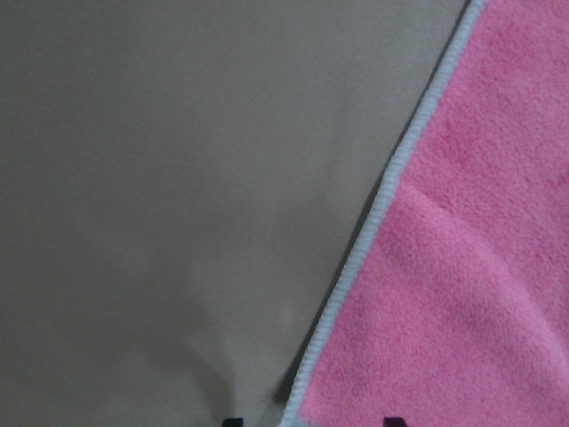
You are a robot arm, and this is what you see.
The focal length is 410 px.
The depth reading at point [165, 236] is 15.6 centimeters.
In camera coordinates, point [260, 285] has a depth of 16.5 centimeters.
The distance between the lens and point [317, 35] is 16.4 centimeters.
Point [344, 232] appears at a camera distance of 17.2 centimeters.
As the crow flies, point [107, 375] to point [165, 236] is 5.7 centimeters.
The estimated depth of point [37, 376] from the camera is 14.9 centimeters.
